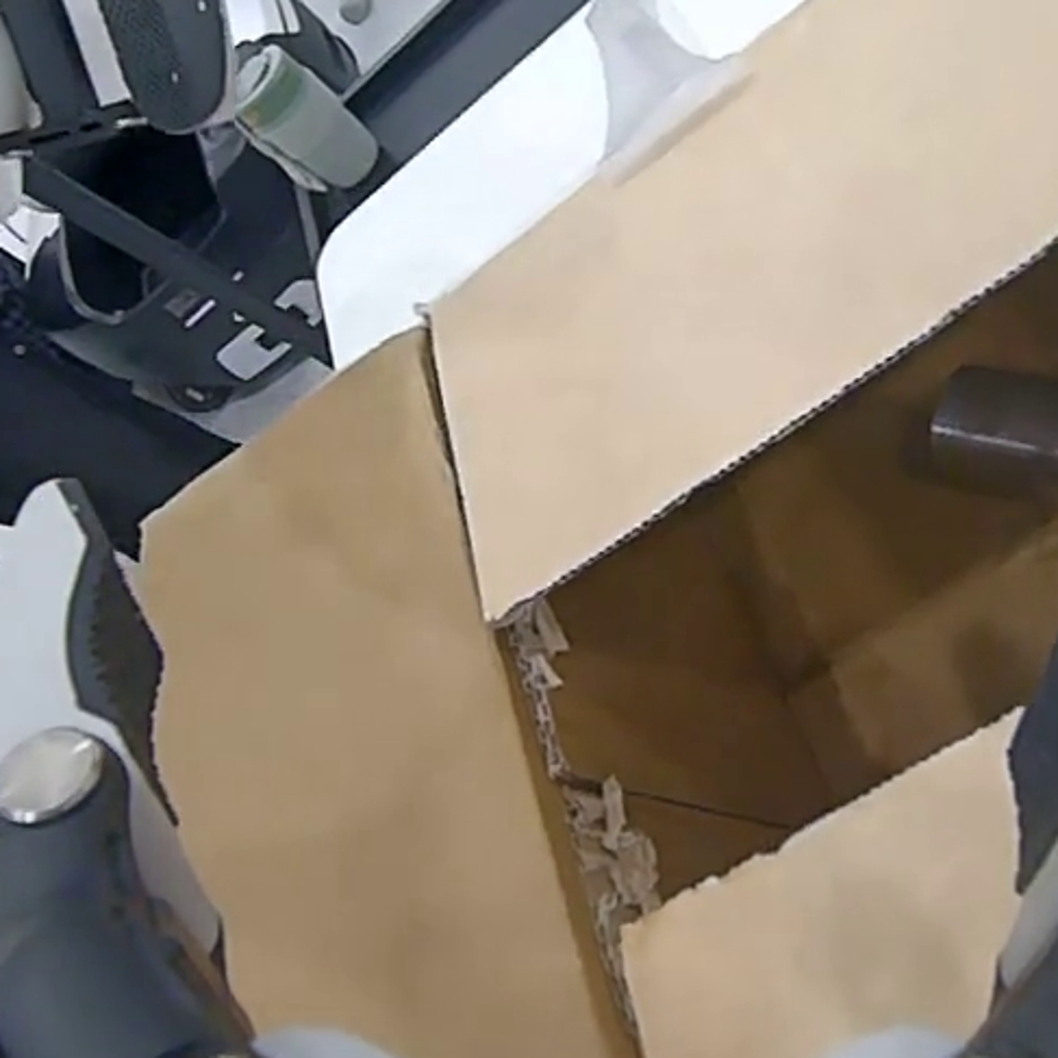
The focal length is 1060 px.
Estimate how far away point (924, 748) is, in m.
0.337
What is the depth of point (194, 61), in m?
0.232
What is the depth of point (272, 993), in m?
0.229
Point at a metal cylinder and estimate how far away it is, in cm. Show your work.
Position in the image: (1000, 429)
Opposite edges: (1018, 495), (1034, 375)
Apparent size = √((1034 - 1018)² + (495 - 375)²) = 121 px
Physical size ≈ 3.9 cm
Distance = focal length · physical size / apparent size = 1060 · 3.9 / 121 = 34.2 cm
